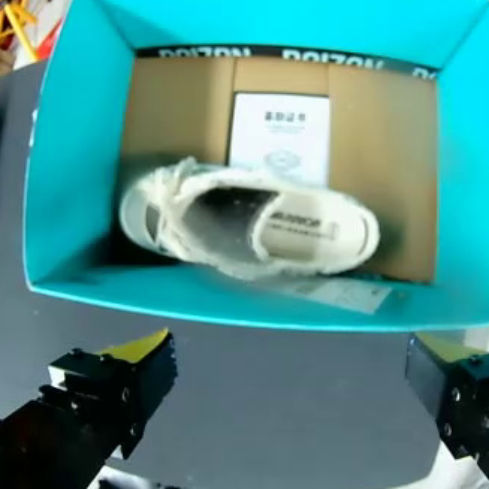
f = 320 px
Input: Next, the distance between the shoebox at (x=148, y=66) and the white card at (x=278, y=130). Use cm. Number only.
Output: 19.2
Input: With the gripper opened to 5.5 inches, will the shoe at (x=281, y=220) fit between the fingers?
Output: yes
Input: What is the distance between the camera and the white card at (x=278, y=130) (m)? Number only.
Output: 0.345
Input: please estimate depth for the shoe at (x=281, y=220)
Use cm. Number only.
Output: 31.2
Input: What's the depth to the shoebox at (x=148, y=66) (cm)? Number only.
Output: 33.4
